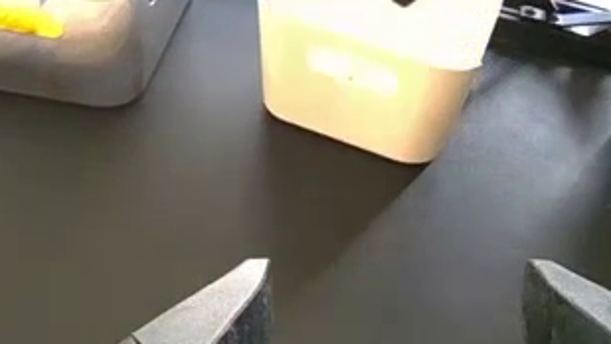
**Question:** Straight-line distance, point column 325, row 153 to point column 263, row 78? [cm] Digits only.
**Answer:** 6.0

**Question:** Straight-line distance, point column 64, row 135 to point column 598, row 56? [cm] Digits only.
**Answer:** 40.7

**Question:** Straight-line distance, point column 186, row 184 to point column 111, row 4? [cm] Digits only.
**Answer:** 10.7

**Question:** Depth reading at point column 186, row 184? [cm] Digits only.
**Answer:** 36.9

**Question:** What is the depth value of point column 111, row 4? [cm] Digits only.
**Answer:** 35.8

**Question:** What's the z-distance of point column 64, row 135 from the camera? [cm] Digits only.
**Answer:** 38.5

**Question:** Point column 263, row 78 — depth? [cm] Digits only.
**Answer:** 40.0

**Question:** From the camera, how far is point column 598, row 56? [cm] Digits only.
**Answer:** 51.0

